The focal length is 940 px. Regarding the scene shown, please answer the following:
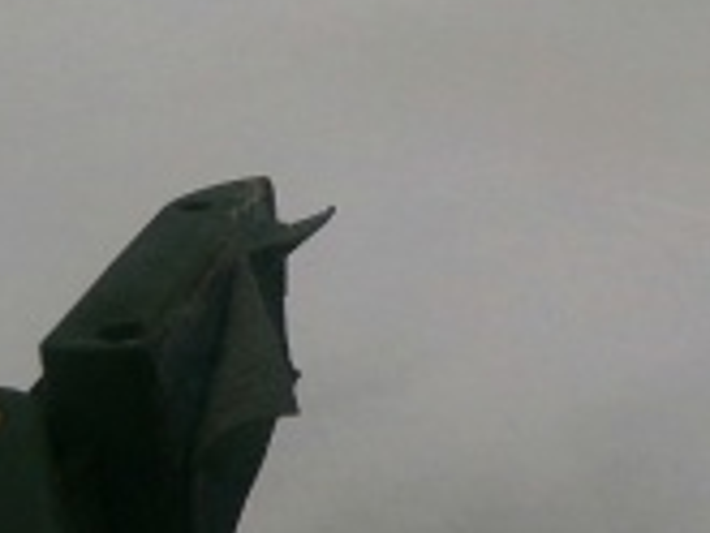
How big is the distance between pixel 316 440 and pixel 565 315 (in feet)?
0.169

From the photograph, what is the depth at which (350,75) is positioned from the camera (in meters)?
0.220

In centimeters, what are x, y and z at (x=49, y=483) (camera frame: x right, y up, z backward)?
(-2.2, -1.6, -7.2)

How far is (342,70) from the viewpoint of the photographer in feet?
0.726

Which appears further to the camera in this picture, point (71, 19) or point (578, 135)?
point (71, 19)

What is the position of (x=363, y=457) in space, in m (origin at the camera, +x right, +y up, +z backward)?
(0.002, -0.031, -0.150)

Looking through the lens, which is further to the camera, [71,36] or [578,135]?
[71,36]

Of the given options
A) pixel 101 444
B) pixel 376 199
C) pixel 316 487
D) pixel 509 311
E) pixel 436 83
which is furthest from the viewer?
pixel 436 83

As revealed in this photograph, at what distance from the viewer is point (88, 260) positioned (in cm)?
18.1

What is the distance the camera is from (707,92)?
0.707 ft

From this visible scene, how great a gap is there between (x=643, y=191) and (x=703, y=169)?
1.7cm

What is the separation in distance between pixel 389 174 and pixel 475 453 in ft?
0.226

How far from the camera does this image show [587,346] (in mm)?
164

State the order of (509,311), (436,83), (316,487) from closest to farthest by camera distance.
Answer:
(316,487) < (509,311) < (436,83)

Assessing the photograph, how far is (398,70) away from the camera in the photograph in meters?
0.221

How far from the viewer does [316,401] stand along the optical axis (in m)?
0.157

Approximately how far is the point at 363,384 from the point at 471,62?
97mm

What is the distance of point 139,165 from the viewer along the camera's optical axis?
0.199 m

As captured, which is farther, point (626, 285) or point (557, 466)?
point (626, 285)

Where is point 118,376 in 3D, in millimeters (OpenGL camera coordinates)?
(-19, -9, -78)

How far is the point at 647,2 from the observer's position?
243 mm

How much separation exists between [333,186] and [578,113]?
6.0 cm

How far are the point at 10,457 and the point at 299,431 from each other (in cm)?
8.2
